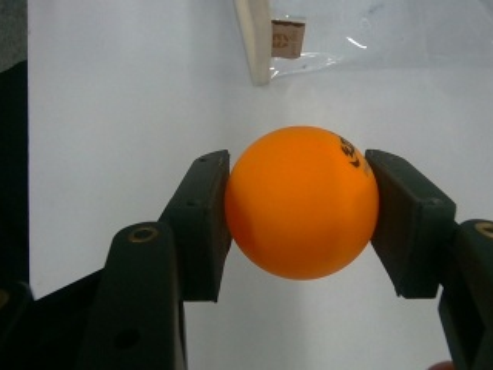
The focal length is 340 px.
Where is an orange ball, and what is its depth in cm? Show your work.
Location: (302, 191)
Edges: (225, 202), (378, 202)
Apparent size = 378 − 225 = 153 px
Real size ≈ 4.0 cm
Distance from the camera = focal length × real size / apparent size = 340 × 4.0 / 153 = 8.9 cm
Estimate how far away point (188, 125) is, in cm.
22.6
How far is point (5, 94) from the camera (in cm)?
36.4
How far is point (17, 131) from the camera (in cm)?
34.8
